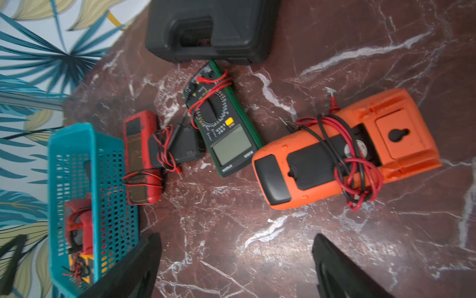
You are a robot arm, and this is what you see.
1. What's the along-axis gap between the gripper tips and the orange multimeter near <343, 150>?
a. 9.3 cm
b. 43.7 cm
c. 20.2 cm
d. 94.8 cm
a.
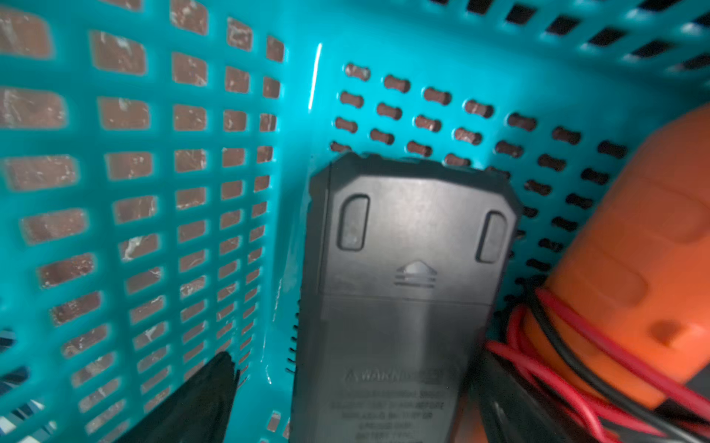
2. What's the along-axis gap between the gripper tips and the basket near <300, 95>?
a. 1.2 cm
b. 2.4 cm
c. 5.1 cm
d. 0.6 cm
c.
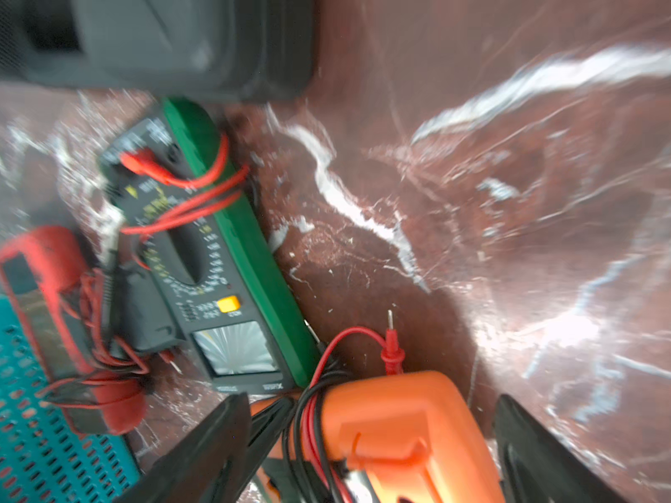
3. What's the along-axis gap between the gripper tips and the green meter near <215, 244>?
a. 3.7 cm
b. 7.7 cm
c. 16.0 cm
b.
